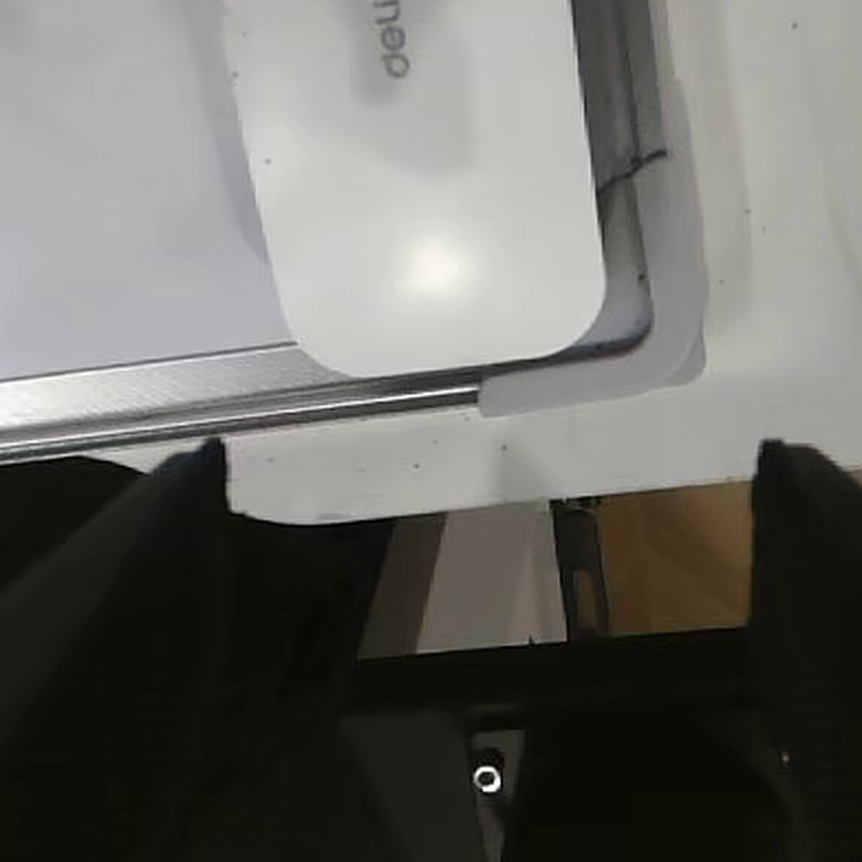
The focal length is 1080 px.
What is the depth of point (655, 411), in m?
0.243
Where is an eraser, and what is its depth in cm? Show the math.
Pixel: (411, 111)
Endpoints: (234, 96), (576, 57)
Apparent size = √((576 - 234)² + (96 - 57)²) = 344 px
Real size ≈ 6.0 cm
Depth = focal length · real size / apparent size = 1080 · 6.0 / 344 = 18.8 cm
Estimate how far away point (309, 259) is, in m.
0.197
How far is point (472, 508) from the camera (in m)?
0.253
